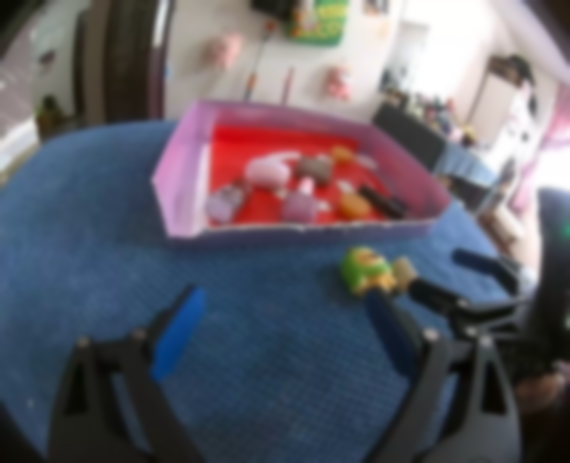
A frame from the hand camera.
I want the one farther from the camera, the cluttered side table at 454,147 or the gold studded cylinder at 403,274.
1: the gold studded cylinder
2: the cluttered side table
2: the cluttered side table
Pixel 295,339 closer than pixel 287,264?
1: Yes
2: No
1: Yes
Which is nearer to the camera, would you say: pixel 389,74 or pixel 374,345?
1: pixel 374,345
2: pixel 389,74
1: pixel 374,345
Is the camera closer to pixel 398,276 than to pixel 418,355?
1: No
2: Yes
1: No
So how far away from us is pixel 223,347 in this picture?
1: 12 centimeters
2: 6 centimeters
1: 12 centimeters
